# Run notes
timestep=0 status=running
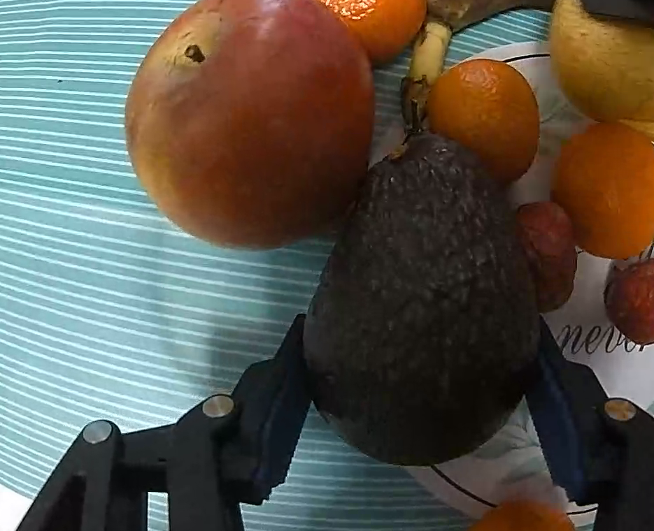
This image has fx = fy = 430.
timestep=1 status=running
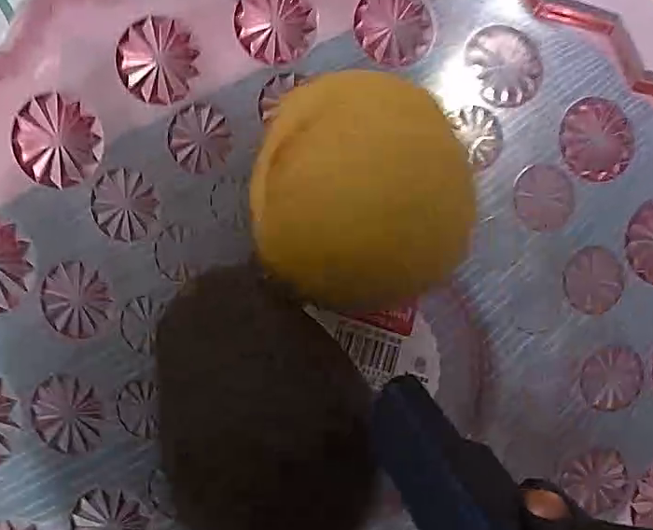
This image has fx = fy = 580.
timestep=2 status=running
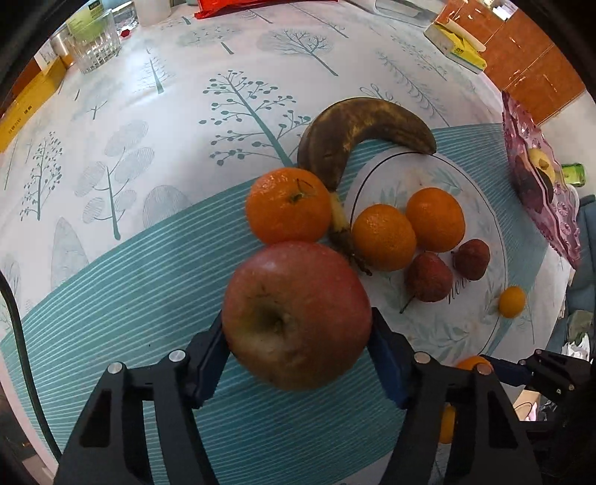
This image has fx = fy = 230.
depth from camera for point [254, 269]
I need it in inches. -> 3.2
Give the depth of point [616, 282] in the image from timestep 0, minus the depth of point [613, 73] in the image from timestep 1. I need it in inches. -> -2.0
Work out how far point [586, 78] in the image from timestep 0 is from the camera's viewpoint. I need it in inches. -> 3.8
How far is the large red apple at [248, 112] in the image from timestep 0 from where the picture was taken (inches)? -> 3.2
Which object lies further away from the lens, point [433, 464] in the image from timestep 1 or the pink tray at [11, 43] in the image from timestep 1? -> pink tray at [11, 43] in the image from timestep 1
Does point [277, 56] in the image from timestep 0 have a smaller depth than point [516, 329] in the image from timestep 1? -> Yes
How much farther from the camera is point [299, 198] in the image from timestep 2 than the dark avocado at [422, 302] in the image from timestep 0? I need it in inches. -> 0.9
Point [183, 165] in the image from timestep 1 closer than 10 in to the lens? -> Yes
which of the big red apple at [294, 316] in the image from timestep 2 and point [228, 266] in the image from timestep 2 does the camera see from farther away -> point [228, 266] in the image from timestep 2
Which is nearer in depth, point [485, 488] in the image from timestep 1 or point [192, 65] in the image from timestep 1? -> point [485, 488] in the image from timestep 1
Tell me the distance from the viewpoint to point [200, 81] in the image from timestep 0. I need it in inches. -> 3.2
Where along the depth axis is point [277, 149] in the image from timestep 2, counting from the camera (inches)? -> 5.8
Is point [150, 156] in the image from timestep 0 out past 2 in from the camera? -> Yes
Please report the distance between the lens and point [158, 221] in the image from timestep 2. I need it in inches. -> 4.9
